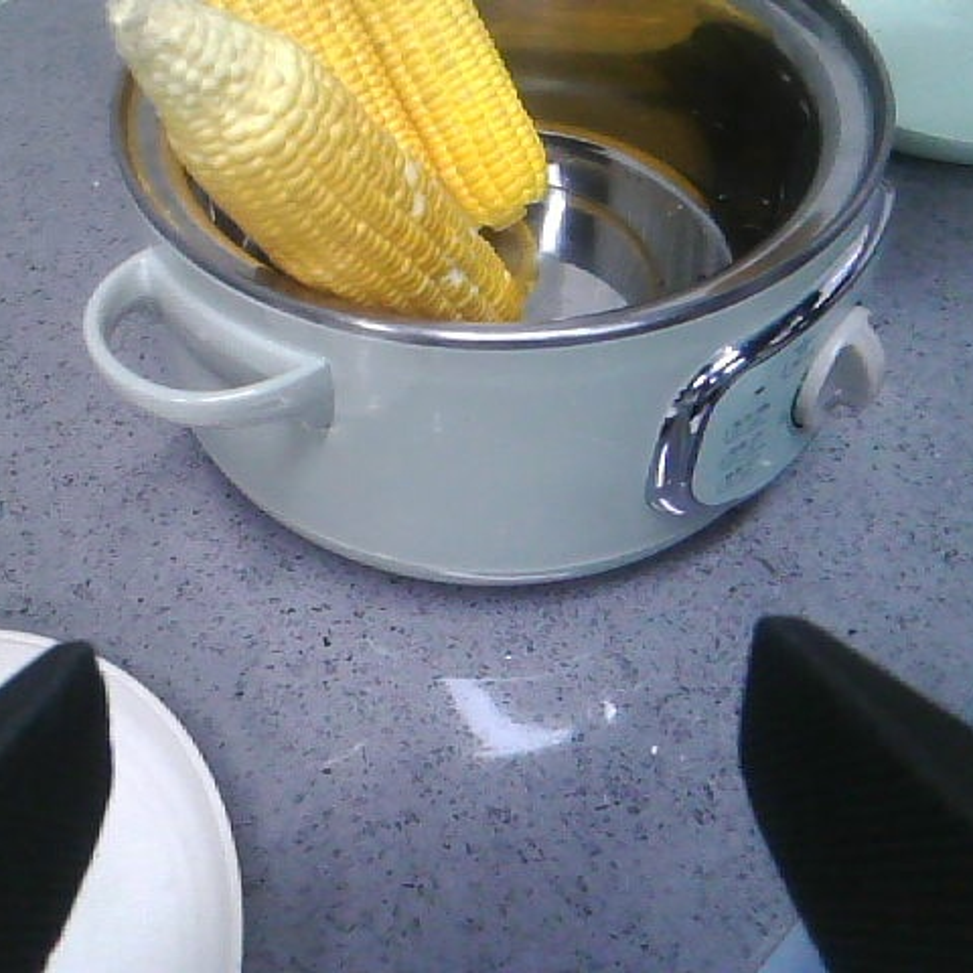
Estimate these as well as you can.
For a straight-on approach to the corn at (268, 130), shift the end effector 32 millimeters to the left and 54 millimeters up.
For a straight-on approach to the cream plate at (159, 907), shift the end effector 72 millimeters to the left and 152 millimeters down.
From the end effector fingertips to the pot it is 157 millimeters.
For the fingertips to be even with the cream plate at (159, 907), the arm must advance 113 millimeters.
